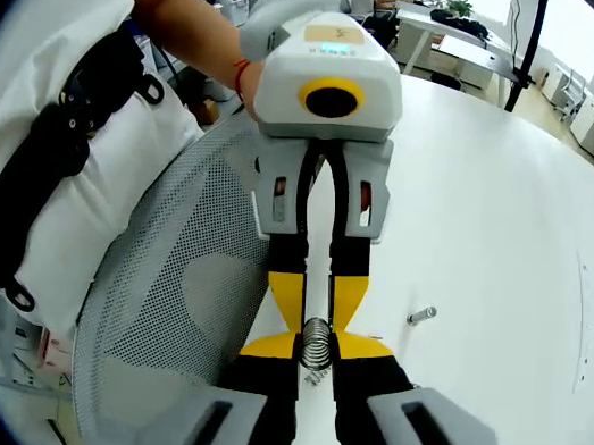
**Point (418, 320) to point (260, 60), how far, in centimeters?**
Somewhere around 27.3 centimeters.

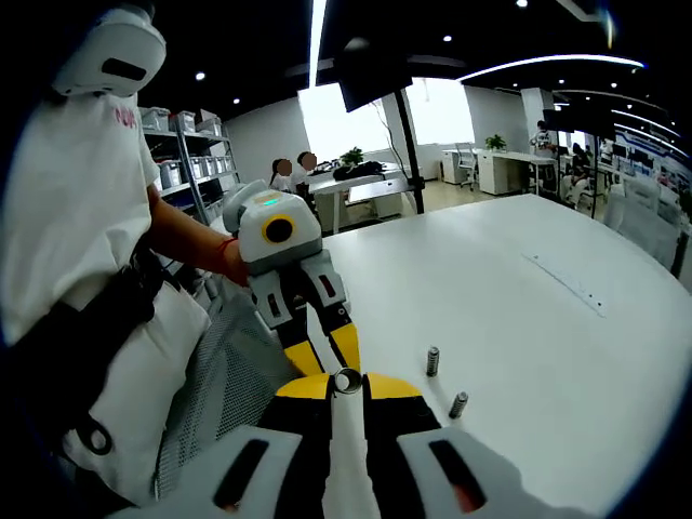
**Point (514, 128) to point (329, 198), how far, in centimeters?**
Somewhere around 546.8 centimeters.

